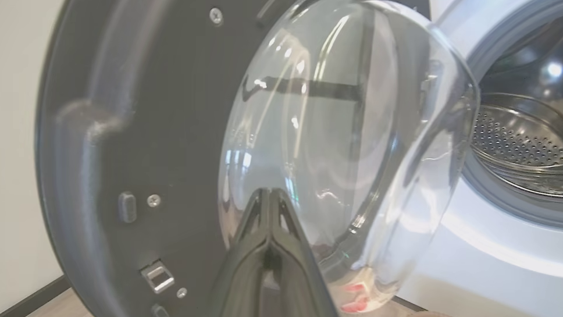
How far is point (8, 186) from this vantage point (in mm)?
626

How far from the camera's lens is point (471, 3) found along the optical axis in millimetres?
375

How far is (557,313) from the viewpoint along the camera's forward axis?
1.504ft

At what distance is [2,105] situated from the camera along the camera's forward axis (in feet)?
1.89

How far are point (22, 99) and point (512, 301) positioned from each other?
1052 millimetres

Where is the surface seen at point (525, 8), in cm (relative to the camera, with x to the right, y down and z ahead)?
(30.3, -18.7, 34.7)

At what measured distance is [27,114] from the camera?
0.61 metres

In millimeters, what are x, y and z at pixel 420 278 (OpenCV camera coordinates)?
(289, 249, 590)

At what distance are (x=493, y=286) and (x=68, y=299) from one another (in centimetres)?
99.7

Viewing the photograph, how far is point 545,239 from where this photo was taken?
44.2cm

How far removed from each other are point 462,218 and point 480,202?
0.148 feet

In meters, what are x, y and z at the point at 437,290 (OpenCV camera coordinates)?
(0.320, 0.271, 0.580)

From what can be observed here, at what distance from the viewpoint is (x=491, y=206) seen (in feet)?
1.54

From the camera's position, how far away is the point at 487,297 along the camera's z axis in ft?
1.72

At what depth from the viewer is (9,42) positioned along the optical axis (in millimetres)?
549

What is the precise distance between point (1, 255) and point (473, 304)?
1.05 m
